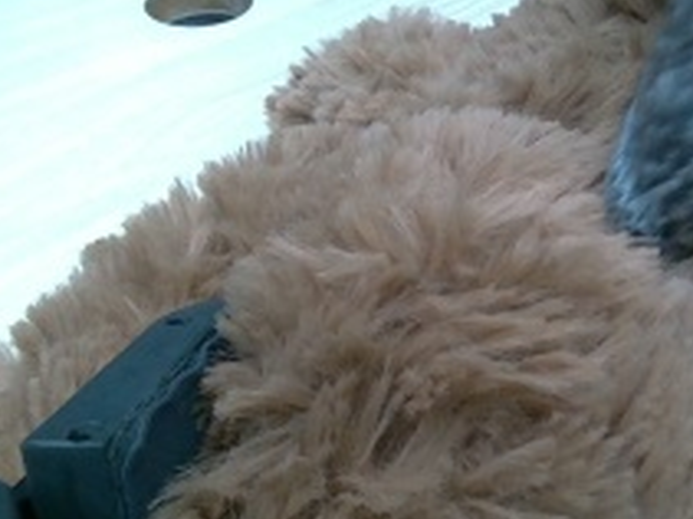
Between the surface at x=497, y=418 and the surface at x=192, y=4, the nearer to the camera turns out to be the surface at x=497, y=418.
Of the two, the surface at x=93, y=208 and the surface at x=293, y=438, the farther is the surface at x=93, y=208.
The camera is separated from the surface at x=136, y=418 by 7.1 cm.
Seen from the camera, the surface at x=290, y=494 lies at a depth of 7.2 cm.
The surface at x=507, y=326 is at a depth of 7.7 cm.
The segment joining the surface at x=507, y=326 and the surface at x=93, y=208 has a length of 20.6 cm.
